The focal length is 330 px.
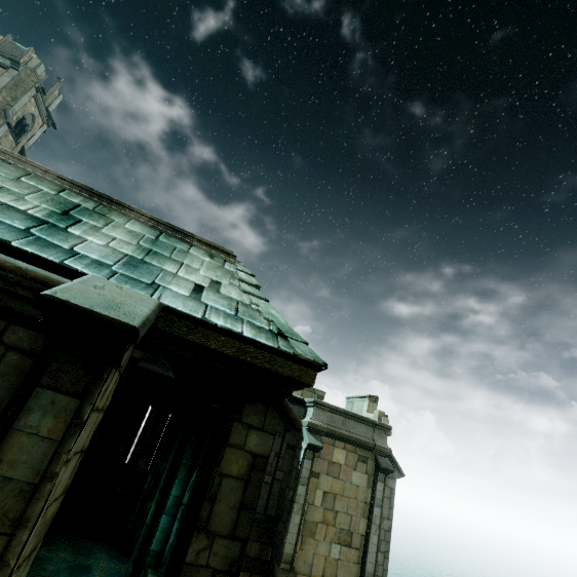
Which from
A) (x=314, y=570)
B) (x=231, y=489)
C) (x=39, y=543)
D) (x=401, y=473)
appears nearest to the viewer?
(x=39, y=543)

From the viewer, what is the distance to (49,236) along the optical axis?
11.0 ft

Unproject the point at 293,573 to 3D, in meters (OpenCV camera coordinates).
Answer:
(0.15, 10.53, 12.16)

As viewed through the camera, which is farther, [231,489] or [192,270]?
[231,489]

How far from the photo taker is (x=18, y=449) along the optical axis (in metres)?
2.30

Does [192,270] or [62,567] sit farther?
[62,567]

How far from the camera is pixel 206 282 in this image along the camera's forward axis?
4.13m

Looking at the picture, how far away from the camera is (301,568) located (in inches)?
491

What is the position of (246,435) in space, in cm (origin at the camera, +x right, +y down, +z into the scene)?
(-64, 226, 504)

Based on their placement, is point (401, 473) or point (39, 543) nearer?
point (39, 543)

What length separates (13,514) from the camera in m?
2.18

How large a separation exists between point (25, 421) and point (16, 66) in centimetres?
3783

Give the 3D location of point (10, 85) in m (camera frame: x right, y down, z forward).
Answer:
(-23.27, -16.95, 27.26)

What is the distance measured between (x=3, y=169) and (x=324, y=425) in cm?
1393

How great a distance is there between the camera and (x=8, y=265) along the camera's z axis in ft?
8.41

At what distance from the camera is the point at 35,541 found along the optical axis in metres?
2.49

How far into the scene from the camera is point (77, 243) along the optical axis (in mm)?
3493

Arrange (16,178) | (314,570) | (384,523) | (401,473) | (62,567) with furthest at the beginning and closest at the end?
(401,473)
(384,523)
(314,570)
(62,567)
(16,178)

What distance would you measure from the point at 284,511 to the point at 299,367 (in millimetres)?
12512

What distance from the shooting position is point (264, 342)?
354 centimetres

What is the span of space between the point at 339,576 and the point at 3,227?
632 inches

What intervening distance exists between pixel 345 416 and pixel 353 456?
67.3 inches

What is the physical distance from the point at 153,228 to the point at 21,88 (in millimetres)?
35319
